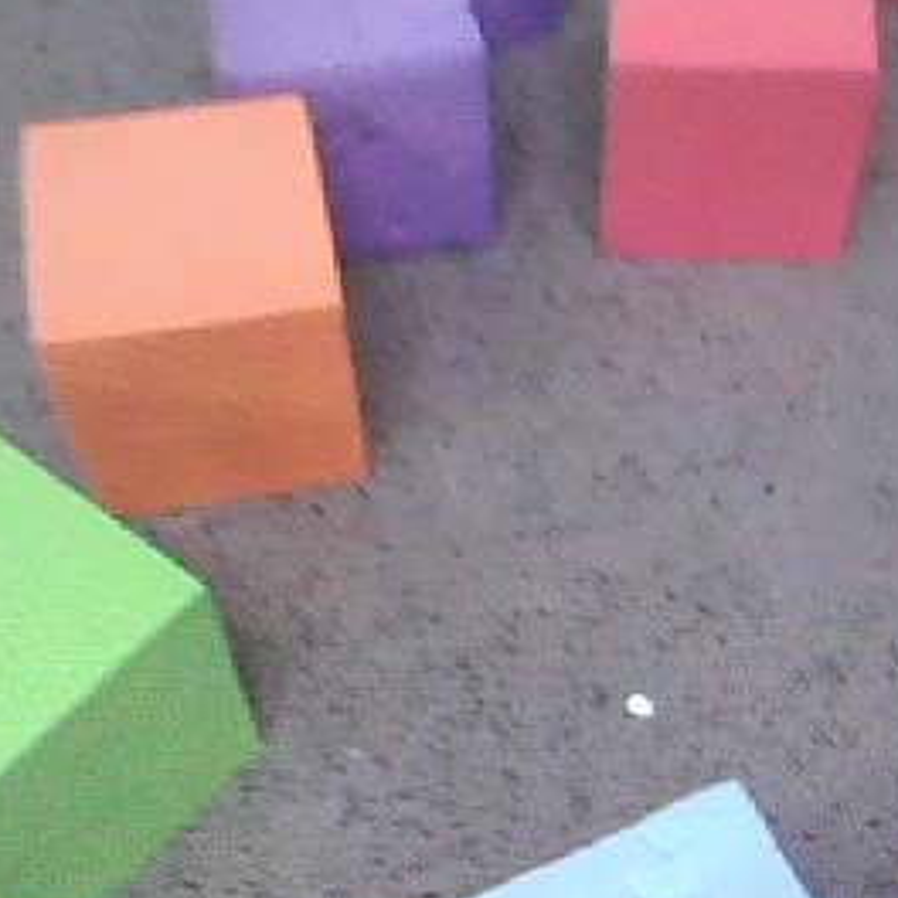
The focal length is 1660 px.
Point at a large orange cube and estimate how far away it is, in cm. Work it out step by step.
Position in the image: (178, 229)
Opposite edges: (155, 112), (216, 502)
Apparent span = √((216 - 155)² + (502 - 112)²) = 395 px
Actual span ≈ 8.2 cm
Distance from the camera = focal length · actual span / apparent span = 1660 · 8.2 / 395 = 34.5 cm
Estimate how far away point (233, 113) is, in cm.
35.5
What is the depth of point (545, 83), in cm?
45.0
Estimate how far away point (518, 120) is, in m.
0.441
